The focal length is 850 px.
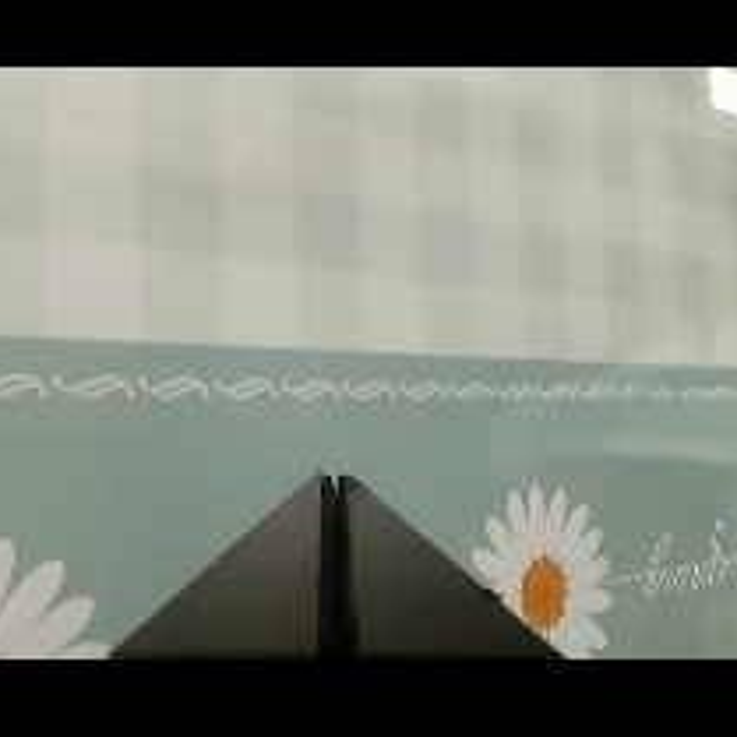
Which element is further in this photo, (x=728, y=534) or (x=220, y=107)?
(x=728, y=534)

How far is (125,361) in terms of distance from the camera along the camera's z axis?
0.346 m

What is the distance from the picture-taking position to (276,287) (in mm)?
394

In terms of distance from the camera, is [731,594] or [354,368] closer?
[354,368]

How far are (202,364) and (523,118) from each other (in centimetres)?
26.5

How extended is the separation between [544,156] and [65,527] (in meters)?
0.354

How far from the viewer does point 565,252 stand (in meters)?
0.524

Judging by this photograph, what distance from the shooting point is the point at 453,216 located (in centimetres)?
46.8

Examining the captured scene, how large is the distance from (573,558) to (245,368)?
0.786 feet

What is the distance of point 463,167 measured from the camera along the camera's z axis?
0.477 meters

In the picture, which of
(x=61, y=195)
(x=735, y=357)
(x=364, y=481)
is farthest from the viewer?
(x=735, y=357)

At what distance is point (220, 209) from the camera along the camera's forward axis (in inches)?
14.98

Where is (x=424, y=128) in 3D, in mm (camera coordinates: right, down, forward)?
(31, -130, 461)

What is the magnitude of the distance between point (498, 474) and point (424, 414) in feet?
0.202

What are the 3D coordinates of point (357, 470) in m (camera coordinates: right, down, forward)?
(-0.005, 0.050, 0.412)

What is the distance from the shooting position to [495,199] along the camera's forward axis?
49.0cm

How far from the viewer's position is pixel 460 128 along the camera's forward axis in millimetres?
478

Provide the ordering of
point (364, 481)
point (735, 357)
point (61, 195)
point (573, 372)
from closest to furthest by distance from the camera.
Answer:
point (61, 195)
point (364, 481)
point (573, 372)
point (735, 357)

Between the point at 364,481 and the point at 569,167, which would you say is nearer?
the point at 364,481

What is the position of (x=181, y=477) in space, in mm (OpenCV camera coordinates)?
(-79, 46, 356)

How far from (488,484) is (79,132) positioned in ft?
0.890

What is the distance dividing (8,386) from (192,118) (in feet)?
0.472

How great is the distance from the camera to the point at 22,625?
310mm
